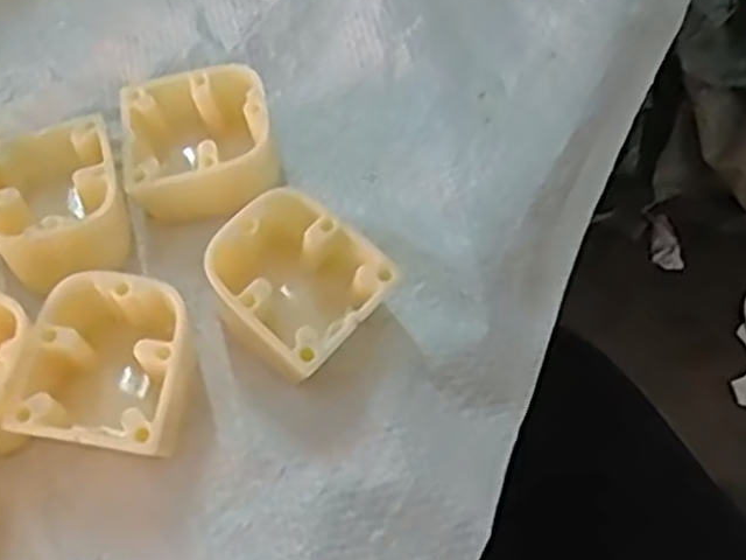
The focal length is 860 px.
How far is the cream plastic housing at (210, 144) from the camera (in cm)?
33.6
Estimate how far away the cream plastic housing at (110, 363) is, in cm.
28.9
